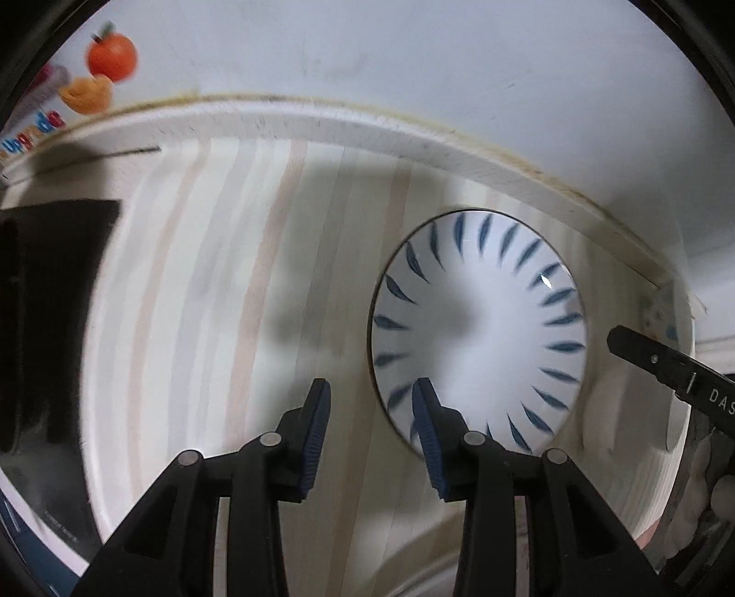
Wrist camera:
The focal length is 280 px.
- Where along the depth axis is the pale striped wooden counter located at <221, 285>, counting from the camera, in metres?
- About 0.158 m.
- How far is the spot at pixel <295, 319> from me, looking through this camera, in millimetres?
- About 164 mm.
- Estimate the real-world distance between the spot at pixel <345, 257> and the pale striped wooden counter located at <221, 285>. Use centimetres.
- About 8.1 cm.
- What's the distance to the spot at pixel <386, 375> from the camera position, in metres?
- About 0.166 m.
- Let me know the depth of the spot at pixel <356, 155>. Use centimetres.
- About 18.8 cm.
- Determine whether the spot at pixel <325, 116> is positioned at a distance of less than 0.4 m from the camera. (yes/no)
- Yes.
